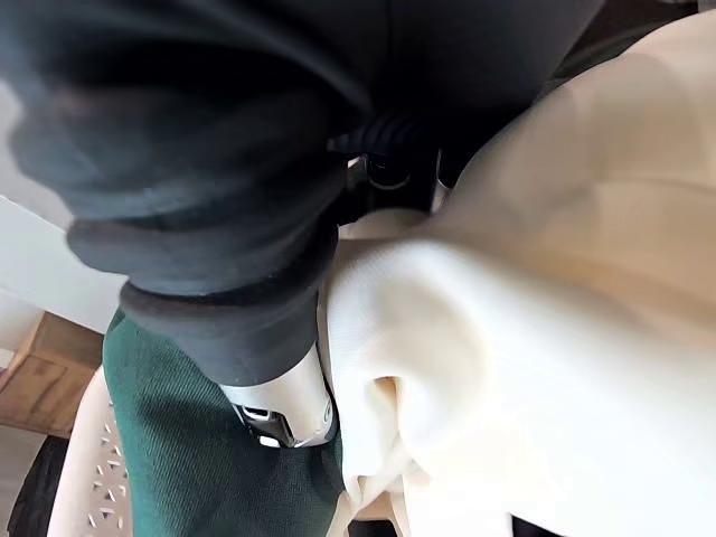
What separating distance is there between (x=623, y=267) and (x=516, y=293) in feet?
0.094

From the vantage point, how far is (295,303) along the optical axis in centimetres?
6.8

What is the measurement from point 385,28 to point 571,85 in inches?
2.64

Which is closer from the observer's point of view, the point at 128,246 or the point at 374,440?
the point at 128,246

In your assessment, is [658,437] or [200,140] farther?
[658,437]

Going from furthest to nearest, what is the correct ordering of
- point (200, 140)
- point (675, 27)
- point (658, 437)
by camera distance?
1. point (675, 27)
2. point (658, 437)
3. point (200, 140)

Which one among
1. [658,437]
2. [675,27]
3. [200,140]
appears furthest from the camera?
[675,27]

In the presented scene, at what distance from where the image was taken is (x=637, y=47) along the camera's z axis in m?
0.094

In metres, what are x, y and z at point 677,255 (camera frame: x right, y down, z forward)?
(0.071, -0.006, 0.073)

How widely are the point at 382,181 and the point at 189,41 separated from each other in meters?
0.062

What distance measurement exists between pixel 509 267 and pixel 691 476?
0.170 feet

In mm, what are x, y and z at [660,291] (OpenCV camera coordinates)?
(65, 2, 70)

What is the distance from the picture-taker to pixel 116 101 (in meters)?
0.042

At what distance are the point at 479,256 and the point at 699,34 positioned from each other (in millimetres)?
95

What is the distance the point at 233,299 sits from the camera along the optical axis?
0.212ft

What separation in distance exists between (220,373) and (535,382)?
6.9 centimetres

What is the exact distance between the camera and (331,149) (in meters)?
0.072

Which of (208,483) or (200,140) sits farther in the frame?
(208,483)

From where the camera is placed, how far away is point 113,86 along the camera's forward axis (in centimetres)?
4.2

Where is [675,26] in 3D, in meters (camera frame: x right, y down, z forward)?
(0.094, -0.074, 0.094)

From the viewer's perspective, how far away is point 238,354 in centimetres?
7.2

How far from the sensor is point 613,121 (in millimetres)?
84

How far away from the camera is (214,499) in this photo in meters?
0.088
